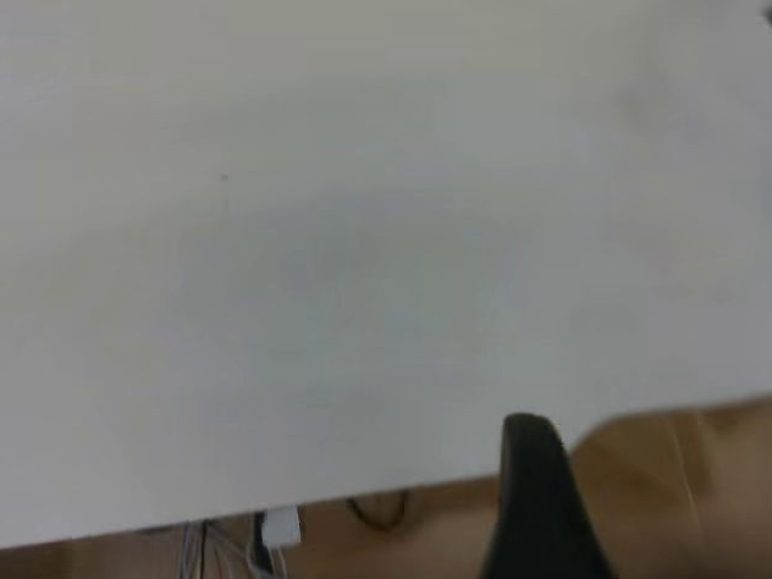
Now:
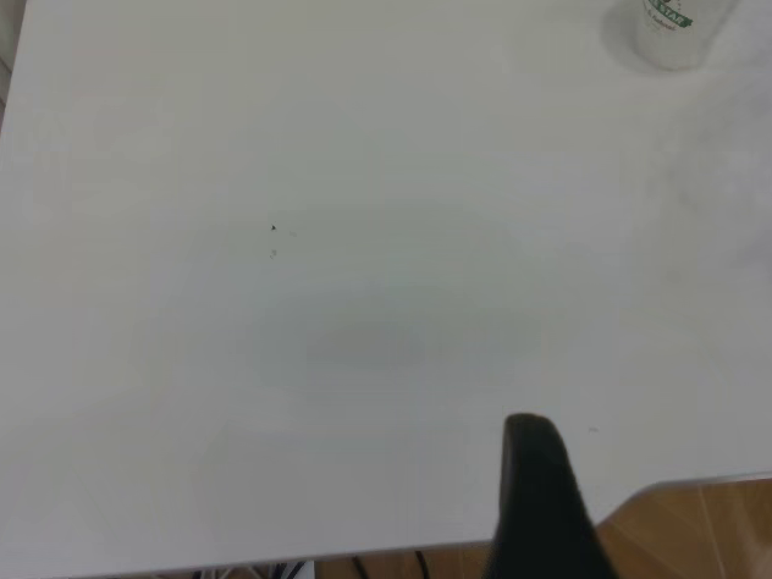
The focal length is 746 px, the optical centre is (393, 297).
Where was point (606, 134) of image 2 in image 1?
[550, 55]
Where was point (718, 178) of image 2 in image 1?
[662, 97]
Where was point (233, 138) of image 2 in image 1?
[163, 79]
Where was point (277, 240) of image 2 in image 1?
[221, 188]
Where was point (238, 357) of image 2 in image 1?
[193, 313]
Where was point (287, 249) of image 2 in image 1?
[232, 198]
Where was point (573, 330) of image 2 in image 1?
[523, 264]
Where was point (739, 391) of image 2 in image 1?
[682, 313]
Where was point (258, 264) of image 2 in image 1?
[203, 215]
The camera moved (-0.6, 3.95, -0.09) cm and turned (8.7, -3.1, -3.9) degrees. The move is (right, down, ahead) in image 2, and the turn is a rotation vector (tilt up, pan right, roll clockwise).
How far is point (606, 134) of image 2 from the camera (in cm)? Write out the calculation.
In image 1: (550, 55)
Lens distortion: small
Corrected for the turn = (550, 55) rotated by (-8.7, 3.1, 3.9) degrees = (598, 185)
Parallax in y = 185 − 134 = 51 px
Pixels from centre = 185 − 297 = -112 px
Depth = (focal length × move down − pixels from centre × move ahead) ÷ parallax = (746 × 3.95 − (-112) × (-0.09)) ÷ 51 = (2946.7 − 10.08) ÷ 51 = 2936.62 ÷ 51 = 57.6 cm
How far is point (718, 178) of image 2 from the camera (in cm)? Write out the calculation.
In image 1: (662, 97)
Lens distortion: small
Corrected for the turn = (662, 97) rotated by (-8.7, 3.1, 3.9) degrees = (710, 231)
Parallax in y = 231 − 178 = 53 px
Pixels from centre = 231 − 297 = -66 px
Depth = (focal length × move down − pixels from centre × move ahead) ÷ parallax = (746 × 3.95 − (-66) × (-0.09)) ÷ 53 = (2946.7 − 5.94) ÷ 53 = 2940.76 ÷ 53 = 55.5 cm
